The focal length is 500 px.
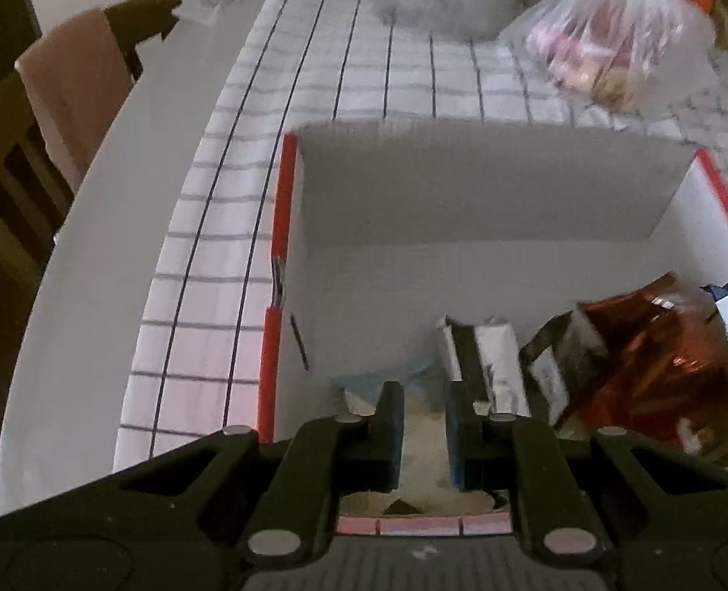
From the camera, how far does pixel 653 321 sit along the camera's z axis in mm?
251

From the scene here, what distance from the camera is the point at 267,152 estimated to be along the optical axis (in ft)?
1.39

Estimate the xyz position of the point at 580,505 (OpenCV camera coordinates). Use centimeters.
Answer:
(3.1, 3.2, 6.5)

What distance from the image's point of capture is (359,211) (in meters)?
0.34

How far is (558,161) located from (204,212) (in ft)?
0.89

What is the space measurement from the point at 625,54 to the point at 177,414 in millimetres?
508

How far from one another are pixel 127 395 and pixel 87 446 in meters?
0.05

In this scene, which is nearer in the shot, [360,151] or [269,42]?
[360,151]

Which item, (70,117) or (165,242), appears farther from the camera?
(70,117)

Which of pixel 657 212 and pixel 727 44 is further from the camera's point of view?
pixel 727 44

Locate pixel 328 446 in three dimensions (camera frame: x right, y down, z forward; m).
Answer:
(-0.007, 0.027, 0.088)

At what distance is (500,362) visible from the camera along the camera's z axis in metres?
0.29

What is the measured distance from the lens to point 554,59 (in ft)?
1.52

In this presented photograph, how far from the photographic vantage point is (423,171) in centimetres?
31.1

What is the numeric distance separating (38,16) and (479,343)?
1156mm

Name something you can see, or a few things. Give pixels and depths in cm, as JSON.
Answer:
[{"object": "silver packet", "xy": [496, 357], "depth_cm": 29.4}, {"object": "white cardboard box", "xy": [482, 189], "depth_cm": 32.4}, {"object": "red-brown foil packet", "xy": [650, 364], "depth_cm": 23.9}]

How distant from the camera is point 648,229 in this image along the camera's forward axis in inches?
13.88

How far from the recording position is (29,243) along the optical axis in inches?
23.70
